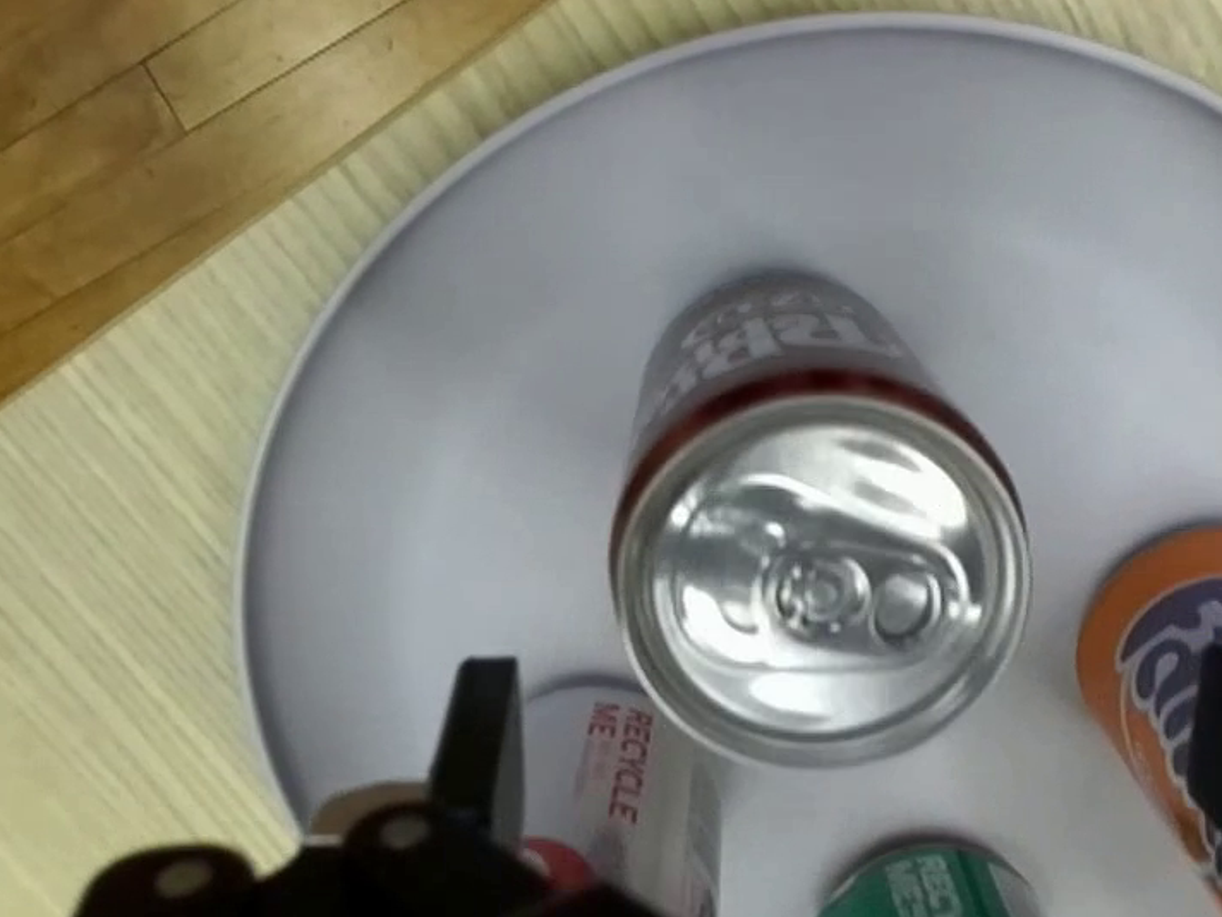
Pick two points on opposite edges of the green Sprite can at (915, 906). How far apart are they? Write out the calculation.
Physical size: about 4.8 cm
Edges: (823, 909), (1036, 904)
Apparent size = sqrt((1036 - 823)^2 + (909 - 904)^2) = 213 px
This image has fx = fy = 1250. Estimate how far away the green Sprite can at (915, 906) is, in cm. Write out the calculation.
Distance = focal length * physical size / apparent size = 1250 * 4.8 / 213 = 28.2 cm
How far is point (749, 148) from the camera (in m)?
0.237
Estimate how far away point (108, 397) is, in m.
0.272
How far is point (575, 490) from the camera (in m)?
0.270
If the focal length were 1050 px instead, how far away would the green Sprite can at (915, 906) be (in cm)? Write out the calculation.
Distance = focal length * physical size / apparent size = 1050 * 4.8 / 213 = 23.7 cm
